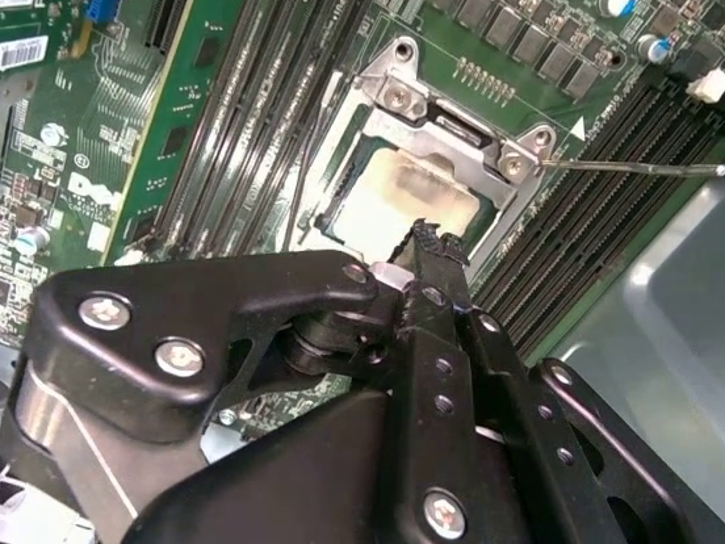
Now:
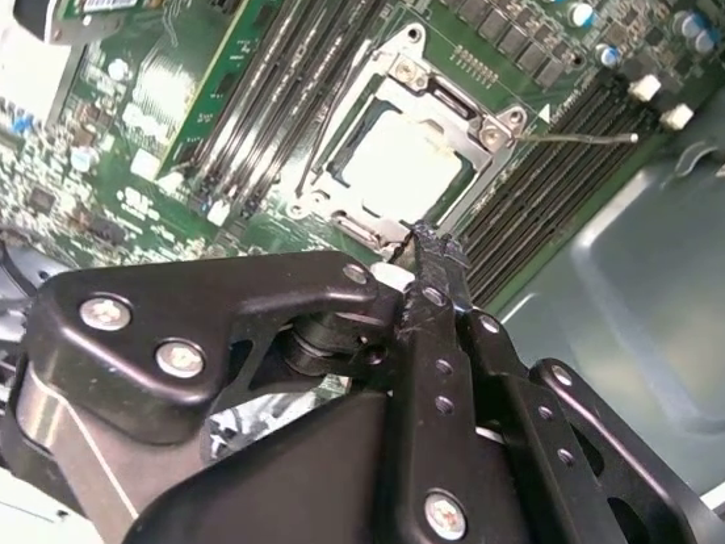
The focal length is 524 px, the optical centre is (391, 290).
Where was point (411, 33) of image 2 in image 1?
[400, 49]
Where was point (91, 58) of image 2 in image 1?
[19, 124]
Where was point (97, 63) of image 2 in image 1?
[28, 130]
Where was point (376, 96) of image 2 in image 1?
[364, 132]
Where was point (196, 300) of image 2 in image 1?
on the gripper
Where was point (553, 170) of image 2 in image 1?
[595, 197]
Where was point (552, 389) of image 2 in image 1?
on the gripper
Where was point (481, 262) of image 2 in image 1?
[514, 310]
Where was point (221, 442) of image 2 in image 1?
hidden
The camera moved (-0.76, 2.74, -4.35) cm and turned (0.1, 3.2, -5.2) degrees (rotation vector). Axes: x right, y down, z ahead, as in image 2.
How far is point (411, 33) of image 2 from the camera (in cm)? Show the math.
Same point in image 1: (400, 49)
Lens distortion: small
Corrected for the turn = (400, 49) rotated by (-0.1, -3.2, 5.2) degrees = (393, 51)
Parallax in x = 393 - 411 = -18 px
Pixels from centre = 393 - 391 = 2 px
Depth = (focal length · move right - pixels from centre · move ahead) / parallax = (524 · (-0.76) - 2 · (-4.35)) / (-18) = (-398.24 - (-8.7)) / (-18) = -389.54 / (-18) = 21.6 cm
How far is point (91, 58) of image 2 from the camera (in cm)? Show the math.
Same point in image 1: (19, 124)
Lens distortion: small
Corrected for the turn = (19, 124) rotated by (-0.1, -3.2, 5.2) degrees = (-9, 82)
Parallax in x = -9 - 91 = -100 px
Pixels from centre = -9 - 391 = -400 px
Depth = (focal length · move right - pixels from centre · move ahead) / parallax = (524 · (-0.76) - (-400) · (-4.35)) / (-100) = (-398.24 - 1740) / (-100) = -2138.24 / (-100) = 21.4 cm
